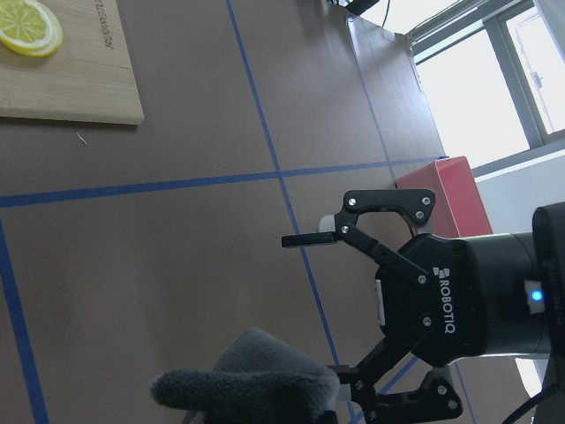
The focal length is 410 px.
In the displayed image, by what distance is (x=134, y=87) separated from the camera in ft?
1.583

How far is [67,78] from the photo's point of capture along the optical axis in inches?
16.67

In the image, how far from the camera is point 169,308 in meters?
0.453

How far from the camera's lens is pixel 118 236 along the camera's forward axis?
0.433 metres

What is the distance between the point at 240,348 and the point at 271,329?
0.365 m

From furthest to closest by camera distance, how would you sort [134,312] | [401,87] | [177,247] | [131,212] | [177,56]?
[401,87], [177,56], [177,247], [131,212], [134,312]

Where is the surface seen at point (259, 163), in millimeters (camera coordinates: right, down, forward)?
(-36, -77, 626)

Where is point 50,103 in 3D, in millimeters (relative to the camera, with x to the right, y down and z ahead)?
(-229, -109, 404)

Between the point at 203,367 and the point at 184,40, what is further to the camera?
the point at 184,40

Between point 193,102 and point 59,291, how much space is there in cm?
30.3

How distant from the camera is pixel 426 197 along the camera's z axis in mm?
249

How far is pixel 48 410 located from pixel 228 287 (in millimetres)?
229

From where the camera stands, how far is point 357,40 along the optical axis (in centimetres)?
101.7

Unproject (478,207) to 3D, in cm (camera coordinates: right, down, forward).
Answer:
(50.4, -1.9, 106.0)

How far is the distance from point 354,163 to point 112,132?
0.506 m

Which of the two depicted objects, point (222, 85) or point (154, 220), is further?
point (222, 85)

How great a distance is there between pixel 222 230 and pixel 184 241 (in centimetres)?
6.2

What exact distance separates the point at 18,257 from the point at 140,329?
0.438ft

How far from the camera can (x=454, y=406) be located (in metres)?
0.225

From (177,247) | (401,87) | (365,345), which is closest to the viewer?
(177,247)

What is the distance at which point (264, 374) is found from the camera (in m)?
0.156

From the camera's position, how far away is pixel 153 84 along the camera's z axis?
51.9 centimetres

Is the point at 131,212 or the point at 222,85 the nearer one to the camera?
the point at 131,212
